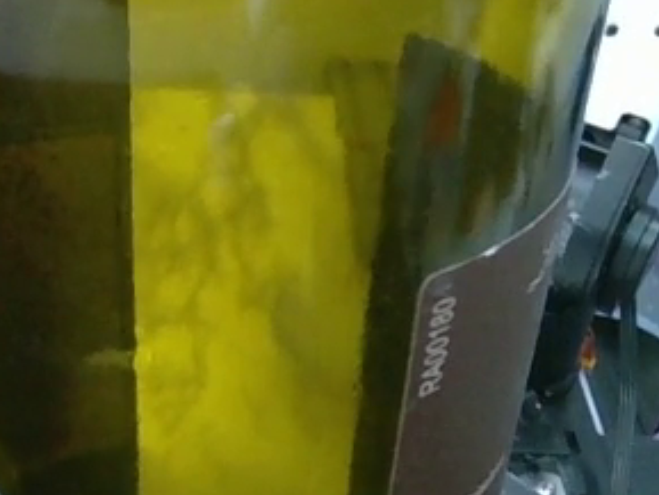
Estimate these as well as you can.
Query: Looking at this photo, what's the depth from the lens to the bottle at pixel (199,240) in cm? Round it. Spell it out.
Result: Six centimetres.
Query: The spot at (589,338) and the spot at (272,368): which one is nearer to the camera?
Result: The spot at (272,368).
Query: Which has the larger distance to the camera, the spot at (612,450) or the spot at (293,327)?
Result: The spot at (612,450).
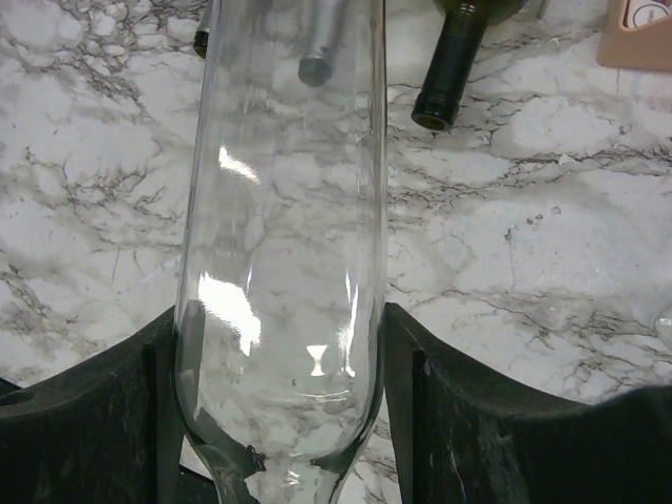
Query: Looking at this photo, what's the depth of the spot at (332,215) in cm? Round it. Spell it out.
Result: Thirteen centimetres.
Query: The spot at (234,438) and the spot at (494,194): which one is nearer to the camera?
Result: The spot at (234,438).
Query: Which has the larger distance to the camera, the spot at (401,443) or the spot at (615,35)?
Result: The spot at (615,35).
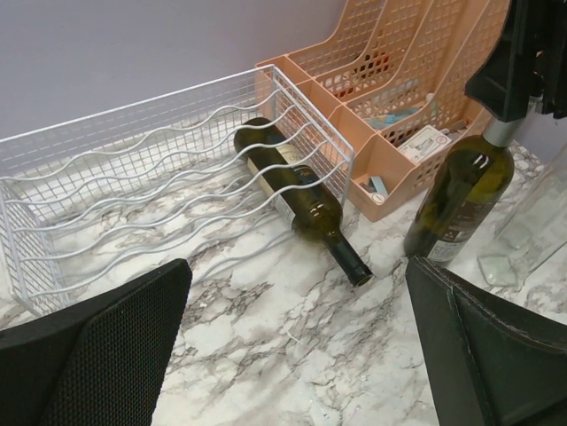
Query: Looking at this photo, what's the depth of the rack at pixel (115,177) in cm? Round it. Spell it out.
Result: Sixty-one centimetres.
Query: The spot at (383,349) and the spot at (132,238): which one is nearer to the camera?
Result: The spot at (383,349).
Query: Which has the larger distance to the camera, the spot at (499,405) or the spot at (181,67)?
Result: The spot at (181,67).
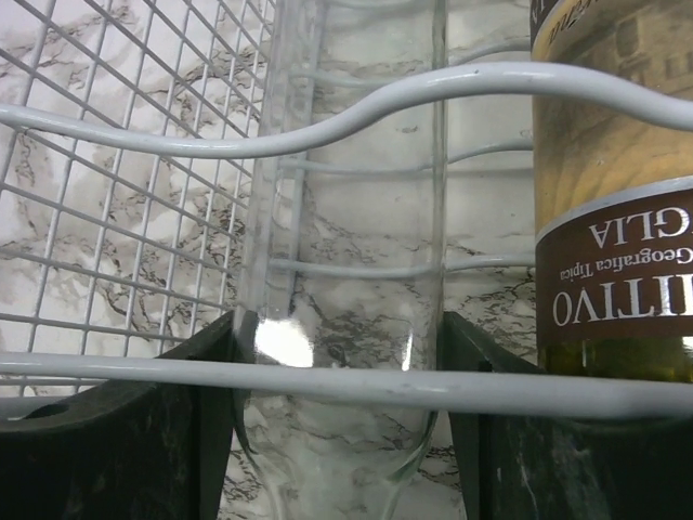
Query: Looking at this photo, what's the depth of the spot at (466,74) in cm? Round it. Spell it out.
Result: Seven centimetres.
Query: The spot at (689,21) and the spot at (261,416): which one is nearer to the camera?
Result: The spot at (689,21).
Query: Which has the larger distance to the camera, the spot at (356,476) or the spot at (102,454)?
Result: The spot at (356,476).
